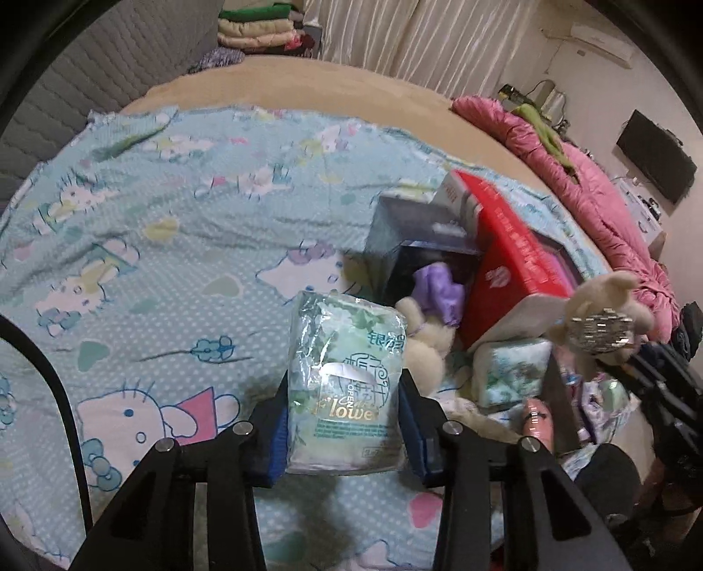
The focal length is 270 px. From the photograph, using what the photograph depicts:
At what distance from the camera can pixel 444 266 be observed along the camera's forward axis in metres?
0.198

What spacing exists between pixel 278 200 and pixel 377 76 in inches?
56.56

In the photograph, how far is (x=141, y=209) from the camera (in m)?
0.205

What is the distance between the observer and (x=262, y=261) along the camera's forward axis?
0.220m

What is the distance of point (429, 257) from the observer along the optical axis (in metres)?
0.195

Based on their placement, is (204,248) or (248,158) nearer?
(204,248)

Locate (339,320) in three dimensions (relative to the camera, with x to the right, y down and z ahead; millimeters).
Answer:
(-4, 6, 112)

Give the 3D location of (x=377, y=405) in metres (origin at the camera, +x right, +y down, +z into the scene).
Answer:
(0.011, 0.039, 0.102)

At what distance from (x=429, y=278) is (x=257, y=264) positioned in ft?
0.453

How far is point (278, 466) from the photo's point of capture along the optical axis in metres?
0.072

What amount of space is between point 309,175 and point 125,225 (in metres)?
0.229

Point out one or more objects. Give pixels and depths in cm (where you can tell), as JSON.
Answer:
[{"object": "purple hat", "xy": [439, 290], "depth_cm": 17.4}, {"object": "cartoon-cat bedsheet", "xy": [154, 264], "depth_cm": 18.5}, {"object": "beige plush toy", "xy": [602, 303]}, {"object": "pale green tissue pack", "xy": [347, 374], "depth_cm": 10.3}, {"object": "pink quilt", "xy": [593, 198]}]

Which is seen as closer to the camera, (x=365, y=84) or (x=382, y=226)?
(x=382, y=226)

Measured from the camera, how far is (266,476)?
64 millimetres

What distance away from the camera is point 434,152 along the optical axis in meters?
0.477

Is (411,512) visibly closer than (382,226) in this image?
Yes

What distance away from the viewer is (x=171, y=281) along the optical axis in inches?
7.15

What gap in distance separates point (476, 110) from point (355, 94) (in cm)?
58.6
